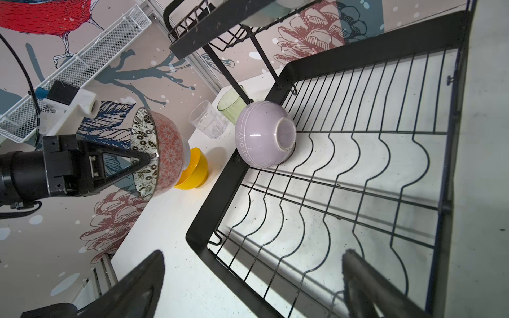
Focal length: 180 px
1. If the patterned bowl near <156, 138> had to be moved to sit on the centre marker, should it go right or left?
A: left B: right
B
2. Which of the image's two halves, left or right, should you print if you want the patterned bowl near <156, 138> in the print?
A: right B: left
B
